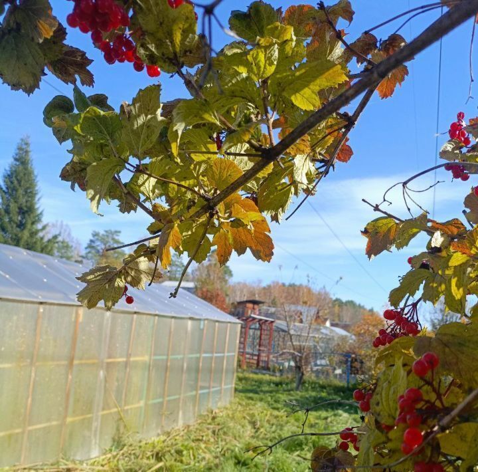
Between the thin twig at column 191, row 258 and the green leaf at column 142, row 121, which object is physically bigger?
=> the thin twig
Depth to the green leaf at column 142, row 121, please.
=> About 0.761m from the camera.
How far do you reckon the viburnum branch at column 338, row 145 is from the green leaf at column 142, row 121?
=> Somewhere around 0.250m.
